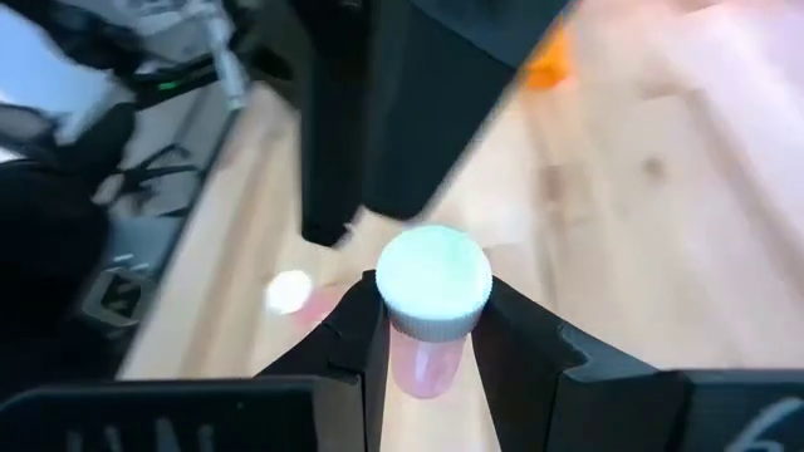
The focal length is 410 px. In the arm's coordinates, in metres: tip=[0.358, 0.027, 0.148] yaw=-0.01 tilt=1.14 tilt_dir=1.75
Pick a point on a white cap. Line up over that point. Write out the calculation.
White cap: at (432, 283)
Spot straight below the gripper: (438, 291)
Error right in the image ≈ 0.004 m
Error up in the image ≈ -0.010 m
Image right, in the arm's axes = (cos(yaw), sin(yaw)) = (cos(-0.01), sin(-0.01)) = (1.000, -0.010)
Image up, in the arm's axes = (-sin(yaw), cos(yaw)) = (0.010, 1.000)
Move = error right × image right + error up × image up = 0.004 × (1.000, -0.010) + (-0.010) × (0.010, 1.000) = (0.004, -0.010) m
Goal = tip + move = (0.358, 0.027) + (0.004, -0.010) = (0.362, 0.017) m
Length of the move = √(0.004² + (-0.010)²) = 0.011 m
Lined up to begin with (within 0.02 m)? 0.011 < 0.02, so yes
